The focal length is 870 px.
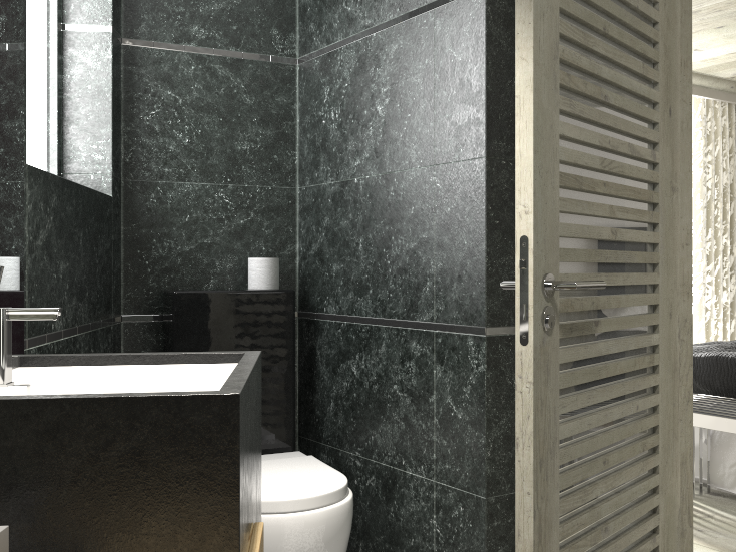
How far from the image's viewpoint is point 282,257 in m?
3.93

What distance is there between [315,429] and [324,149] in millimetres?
1195

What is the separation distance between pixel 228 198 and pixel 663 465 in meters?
2.10

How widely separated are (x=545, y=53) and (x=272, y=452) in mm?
2153

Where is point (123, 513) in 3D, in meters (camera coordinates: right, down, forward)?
(-0.40, 0.39, 1.51)

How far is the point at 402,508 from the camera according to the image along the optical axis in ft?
10.6

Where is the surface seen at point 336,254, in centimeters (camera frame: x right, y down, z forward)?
(-12, -9, 365)

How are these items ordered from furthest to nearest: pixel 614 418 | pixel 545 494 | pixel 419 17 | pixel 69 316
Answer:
pixel 419 17 → pixel 69 316 → pixel 614 418 → pixel 545 494

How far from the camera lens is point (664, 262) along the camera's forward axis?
9.22 feet

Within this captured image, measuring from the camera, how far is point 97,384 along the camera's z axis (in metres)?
2.24

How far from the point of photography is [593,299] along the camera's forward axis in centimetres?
238

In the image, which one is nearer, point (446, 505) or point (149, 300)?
point (446, 505)

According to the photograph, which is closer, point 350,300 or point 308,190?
point 350,300

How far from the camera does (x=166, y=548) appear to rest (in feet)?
4.96

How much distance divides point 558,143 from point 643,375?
920 mm

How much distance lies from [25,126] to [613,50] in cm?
163

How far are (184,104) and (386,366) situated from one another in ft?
4.65

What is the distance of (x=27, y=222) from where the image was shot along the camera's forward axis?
2451mm

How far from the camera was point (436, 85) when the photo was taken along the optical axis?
303cm

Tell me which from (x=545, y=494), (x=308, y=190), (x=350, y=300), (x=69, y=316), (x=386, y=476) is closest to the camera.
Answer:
(x=545, y=494)

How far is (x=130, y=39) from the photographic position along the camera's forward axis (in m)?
3.69

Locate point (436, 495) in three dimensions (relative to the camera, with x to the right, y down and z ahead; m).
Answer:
(0.24, 0.76, 3.04)
